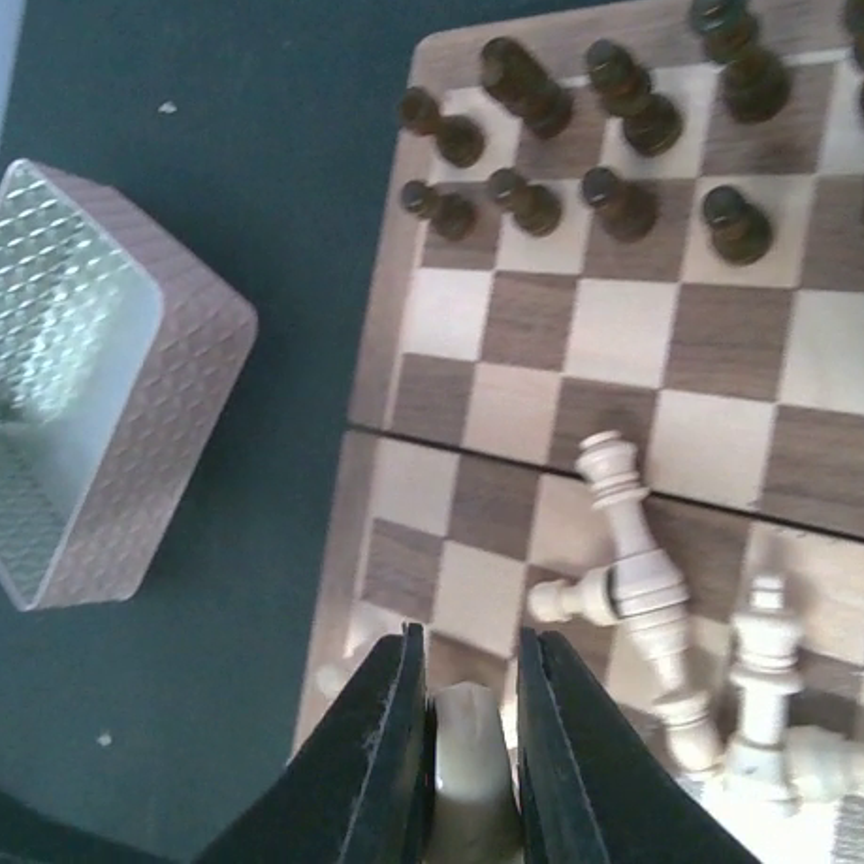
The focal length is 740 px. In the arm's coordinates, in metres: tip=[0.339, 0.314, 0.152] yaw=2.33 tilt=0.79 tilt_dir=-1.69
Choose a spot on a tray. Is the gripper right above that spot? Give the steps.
Tray: at (174, 422)
Where the gripper would land: (473, 670)
Gap right in the image ≈ -0.234 m
Gap up in the image ≈ 0.060 m
Image right, in the arm's axes = (cos(yaw), sin(yaw)) = (cos(2.33), sin(2.33)) = (-0.688, 0.725)
Image up, in the arm's axes = (-sin(yaw), cos(yaw)) = (-0.725, -0.688)
Move = gap right × image right + gap up × image up = -0.234 × (-0.688, 0.725) + 0.060 × (-0.725, -0.688) = (0.117, -0.211) m
New position = tip + move = (0.339, 0.314) + (0.117, -0.211) = (0.456, 0.103) m
Length of the move = √(0.117² + (-0.211)²) = 0.241 m
Lined up (within 0.02 m)? 0.241 ≥ 0.02, so no
